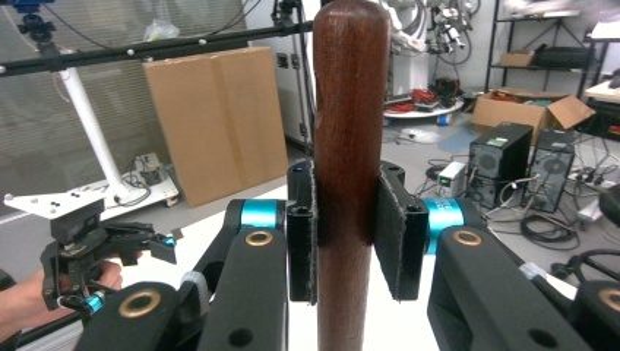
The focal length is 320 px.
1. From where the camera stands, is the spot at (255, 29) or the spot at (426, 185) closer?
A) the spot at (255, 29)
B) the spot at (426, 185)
A
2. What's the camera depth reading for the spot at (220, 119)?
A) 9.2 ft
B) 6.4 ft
B
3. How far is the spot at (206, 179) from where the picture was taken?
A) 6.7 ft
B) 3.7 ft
A
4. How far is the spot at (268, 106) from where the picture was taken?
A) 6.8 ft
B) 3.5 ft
A
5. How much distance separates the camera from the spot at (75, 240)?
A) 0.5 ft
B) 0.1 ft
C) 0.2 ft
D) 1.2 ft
D
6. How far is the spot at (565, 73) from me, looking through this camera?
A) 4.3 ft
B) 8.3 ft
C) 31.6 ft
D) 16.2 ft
B
